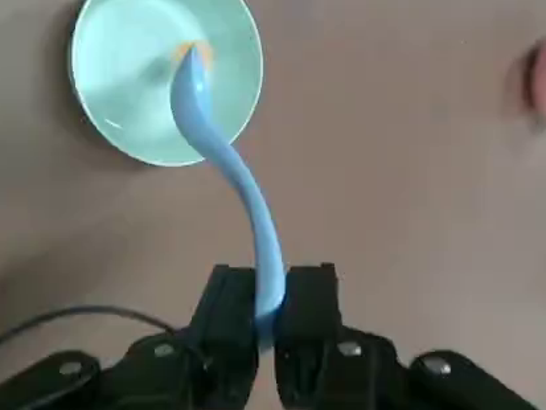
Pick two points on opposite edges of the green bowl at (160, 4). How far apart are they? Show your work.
Actual size ~ 11.6 cm
Edges: (85, 109), (247, 10)
Apparent size = sqrt((247 - 85)**2 + (109 - 10)**2) = 190 px
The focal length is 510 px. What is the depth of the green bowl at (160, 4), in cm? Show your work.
Distance = focal length * actual size / apparent size = 510 * 11.6 / 190 = 31.1 cm
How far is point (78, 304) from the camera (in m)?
0.311
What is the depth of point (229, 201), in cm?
38.0
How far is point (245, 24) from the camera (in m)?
0.330
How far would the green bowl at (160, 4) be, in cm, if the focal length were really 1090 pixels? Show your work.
Distance = focal length * actual size / apparent size = 1090 * 11.6 / 190 = 66.5 cm
